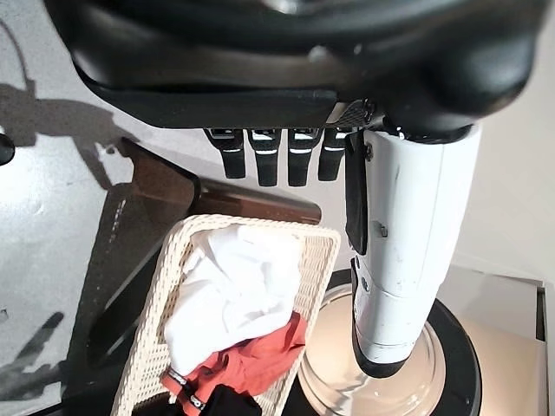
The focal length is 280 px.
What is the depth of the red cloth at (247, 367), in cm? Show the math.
Actual size ≈ 17.1 cm
Endpoints: (195, 394), (304, 339)
Size in the image = √((304 - 195)² + (394 - 339)²) = 122 px
Depth = focal length × actual size / size in the image = 280 × 17.1 / 122 = 39.2 cm
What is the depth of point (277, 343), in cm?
42.9
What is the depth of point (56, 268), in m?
0.527
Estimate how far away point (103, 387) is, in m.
0.628
